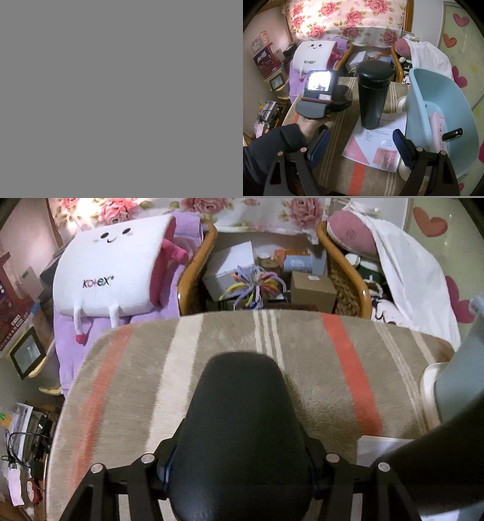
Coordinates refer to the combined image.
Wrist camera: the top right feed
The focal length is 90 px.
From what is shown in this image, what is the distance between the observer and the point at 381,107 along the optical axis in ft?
0.703

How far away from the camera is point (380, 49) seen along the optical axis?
86.4 cm

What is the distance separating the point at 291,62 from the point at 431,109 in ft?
3.846

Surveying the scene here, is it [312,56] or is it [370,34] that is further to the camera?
[370,34]

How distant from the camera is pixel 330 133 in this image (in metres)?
0.291

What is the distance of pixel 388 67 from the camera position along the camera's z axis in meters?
0.154

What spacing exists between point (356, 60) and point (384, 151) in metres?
0.686

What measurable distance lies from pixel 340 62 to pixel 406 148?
0.679 metres

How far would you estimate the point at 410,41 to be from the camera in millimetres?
519

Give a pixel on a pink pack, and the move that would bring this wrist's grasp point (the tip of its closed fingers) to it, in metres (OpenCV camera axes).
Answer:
[437,131], offset (0.255, 0.054, 0.098)

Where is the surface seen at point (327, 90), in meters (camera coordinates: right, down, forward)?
(-0.072, -0.030, 0.187)

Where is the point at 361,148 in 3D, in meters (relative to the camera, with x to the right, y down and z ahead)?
(-0.003, 0.131, 0.258)

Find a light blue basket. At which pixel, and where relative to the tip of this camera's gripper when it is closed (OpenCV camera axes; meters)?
(438, 96), offset (0.340, -0.071, 0.174)

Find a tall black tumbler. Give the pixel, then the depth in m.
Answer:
[372,96], 0.177 m

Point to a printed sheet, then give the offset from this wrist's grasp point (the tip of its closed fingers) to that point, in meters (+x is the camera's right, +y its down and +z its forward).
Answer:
(375,144), offset (0.040, 0.086, 0.133)

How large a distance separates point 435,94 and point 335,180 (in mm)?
488

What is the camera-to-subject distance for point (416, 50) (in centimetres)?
49.4

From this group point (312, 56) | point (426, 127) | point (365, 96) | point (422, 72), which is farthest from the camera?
point (312, 56)

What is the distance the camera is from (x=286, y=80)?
709mm

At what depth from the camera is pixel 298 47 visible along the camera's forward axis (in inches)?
20.89

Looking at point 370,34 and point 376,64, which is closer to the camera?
point 376,64
